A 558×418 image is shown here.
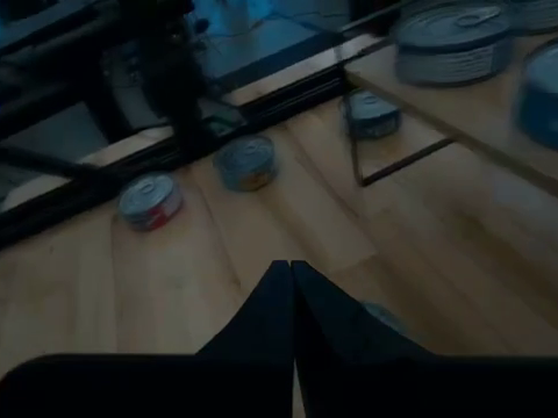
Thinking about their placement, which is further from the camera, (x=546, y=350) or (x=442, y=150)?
(x=442, y=150)

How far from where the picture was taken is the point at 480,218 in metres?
0.379

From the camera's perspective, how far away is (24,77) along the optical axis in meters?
0.932

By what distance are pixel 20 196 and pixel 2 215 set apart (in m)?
0.067

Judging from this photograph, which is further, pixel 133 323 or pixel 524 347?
pixel 133 323

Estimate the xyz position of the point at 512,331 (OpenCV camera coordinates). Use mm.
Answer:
(176, 93, 296)

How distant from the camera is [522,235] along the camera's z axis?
1.166ft

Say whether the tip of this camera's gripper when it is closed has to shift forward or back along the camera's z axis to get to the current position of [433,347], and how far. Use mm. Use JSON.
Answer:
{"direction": "forward", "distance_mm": 190}

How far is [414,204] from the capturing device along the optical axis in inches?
16.26

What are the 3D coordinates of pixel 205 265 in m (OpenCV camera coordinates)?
(-0.084, 0.063, 0.419)

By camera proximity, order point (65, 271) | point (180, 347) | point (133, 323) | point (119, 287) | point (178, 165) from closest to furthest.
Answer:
point (180, 347), point (133, 323), point (119, 287), point (65, 271), point (178, 165)

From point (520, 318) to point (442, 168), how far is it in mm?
193

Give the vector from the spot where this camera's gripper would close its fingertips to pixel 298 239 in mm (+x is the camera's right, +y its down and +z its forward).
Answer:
(17, 15, 305)

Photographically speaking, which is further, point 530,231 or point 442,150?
point 442,150

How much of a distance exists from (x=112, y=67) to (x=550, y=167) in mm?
964

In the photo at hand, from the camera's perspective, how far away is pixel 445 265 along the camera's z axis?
0.350 meters

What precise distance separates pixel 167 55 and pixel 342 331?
50.7cm

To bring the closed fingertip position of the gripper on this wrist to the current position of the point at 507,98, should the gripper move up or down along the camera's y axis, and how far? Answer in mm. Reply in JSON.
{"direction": "up", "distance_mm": 94}

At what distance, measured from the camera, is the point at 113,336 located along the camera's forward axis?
375mm

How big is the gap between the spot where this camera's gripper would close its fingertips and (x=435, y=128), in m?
0.211

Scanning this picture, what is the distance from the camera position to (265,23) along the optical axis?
350.5 centimetres

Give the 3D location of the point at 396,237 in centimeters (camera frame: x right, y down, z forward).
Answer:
(11.7, 2.9, 38.5)

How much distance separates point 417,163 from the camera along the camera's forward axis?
0.461m

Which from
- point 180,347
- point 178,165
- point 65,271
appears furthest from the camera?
point 178,165

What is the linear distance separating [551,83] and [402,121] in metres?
0.321

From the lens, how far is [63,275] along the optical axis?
18.23 inches

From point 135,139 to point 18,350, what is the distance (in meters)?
0.400
